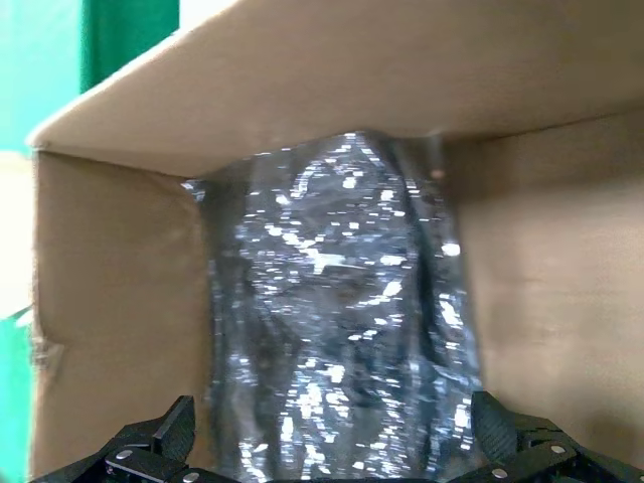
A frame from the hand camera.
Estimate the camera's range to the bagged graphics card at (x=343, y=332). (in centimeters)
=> About 21 centimeters.
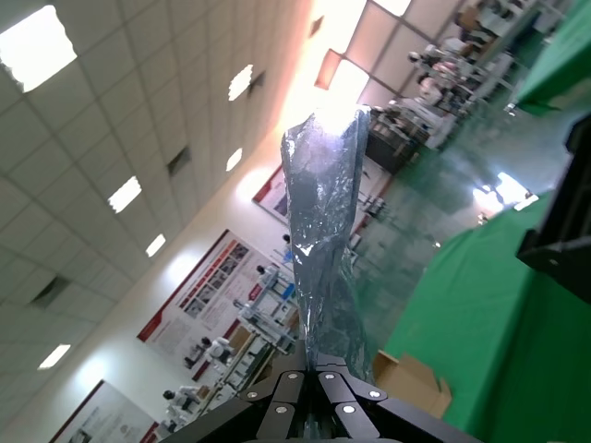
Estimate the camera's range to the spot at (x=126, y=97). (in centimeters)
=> About 356 centimeters.
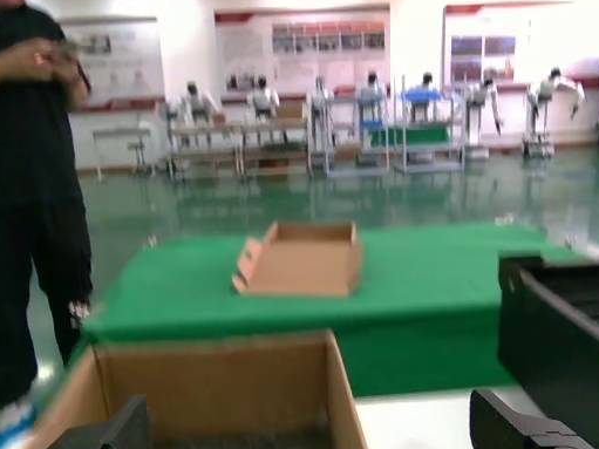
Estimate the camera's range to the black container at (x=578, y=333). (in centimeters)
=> About 49 centimeters.
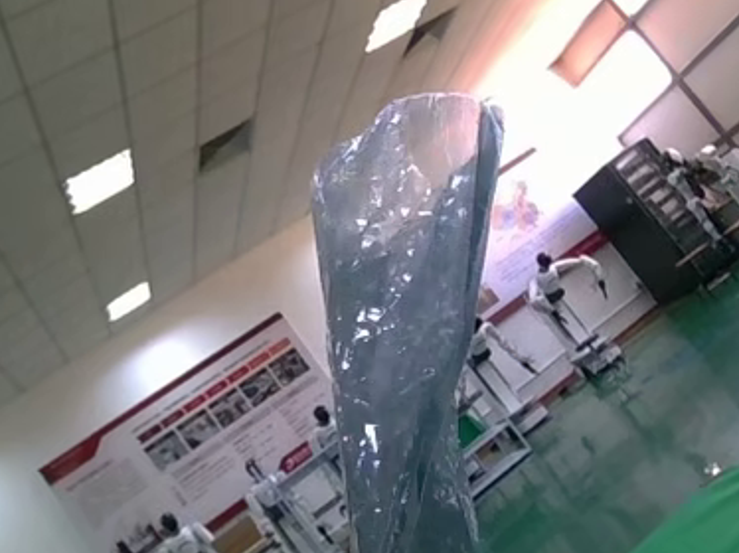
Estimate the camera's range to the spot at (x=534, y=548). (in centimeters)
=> About 437 centimeters.
